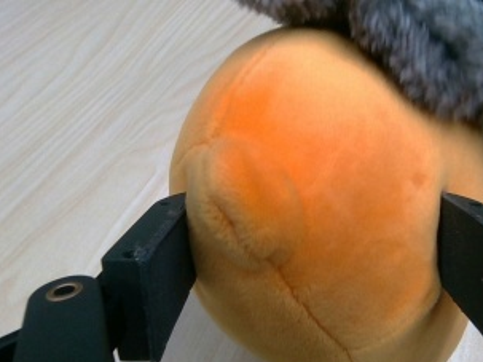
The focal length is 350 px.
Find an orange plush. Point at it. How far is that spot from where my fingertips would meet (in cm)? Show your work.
Where the fingertips would meet: at (313, 214), depth ≈ 11.4 cm
Orange plush: at (314, 165), depth ≈ 7.6 cm
Ahead = object depth - fingertip depth = 7.6 - 11.4 = -3.8 cm
Right of the fingertips ≈ -0.3 cm
Down from the fingertips ≈ -1.3 cm
Straight-line distance = √(ahead² + right² + down²) = √((-3.8)² + (-0.3)² + (-1.3)²) = 4.0 cm
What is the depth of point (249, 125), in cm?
7.9
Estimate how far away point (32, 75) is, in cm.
26.6
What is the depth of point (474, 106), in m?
0.098
